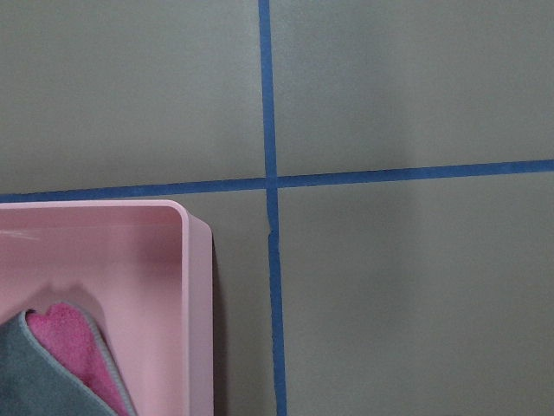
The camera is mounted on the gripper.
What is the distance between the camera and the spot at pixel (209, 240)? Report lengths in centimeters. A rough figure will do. about 34 centimeters
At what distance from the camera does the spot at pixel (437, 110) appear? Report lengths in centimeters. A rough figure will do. about 35 centimeters
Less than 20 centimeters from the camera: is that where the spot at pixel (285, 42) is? no
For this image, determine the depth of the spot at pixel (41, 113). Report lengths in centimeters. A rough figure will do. about 38 centimeters
